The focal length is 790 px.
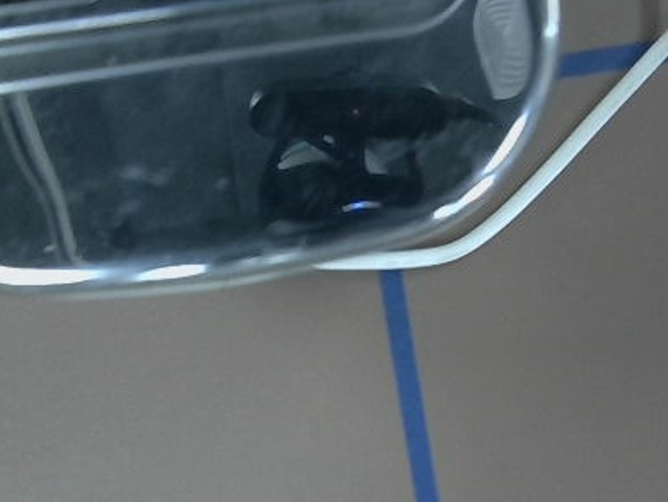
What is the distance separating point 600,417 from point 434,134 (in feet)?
0.772

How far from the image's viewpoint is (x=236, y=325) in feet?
1.128

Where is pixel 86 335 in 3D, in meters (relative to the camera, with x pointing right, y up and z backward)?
(-0.106, -0.036, -0.346)

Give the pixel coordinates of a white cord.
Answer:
(648,74)

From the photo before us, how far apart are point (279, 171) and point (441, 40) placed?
40 millimetres

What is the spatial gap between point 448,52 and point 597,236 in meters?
0.208

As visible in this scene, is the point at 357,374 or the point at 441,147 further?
the point at 357,374

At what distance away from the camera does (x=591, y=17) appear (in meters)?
0.324

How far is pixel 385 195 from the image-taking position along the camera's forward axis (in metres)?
0.153

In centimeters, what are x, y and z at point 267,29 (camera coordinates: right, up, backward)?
(-1.2, 4.2, -15.0)

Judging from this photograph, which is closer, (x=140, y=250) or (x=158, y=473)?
(x=140, y=250)

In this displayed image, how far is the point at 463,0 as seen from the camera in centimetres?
14.9

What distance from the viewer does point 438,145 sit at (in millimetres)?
152

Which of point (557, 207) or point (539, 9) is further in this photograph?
point (557, 207)

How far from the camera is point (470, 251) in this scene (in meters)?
0.336

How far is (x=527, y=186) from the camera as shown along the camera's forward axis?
332mm

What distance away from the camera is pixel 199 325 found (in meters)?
0.344
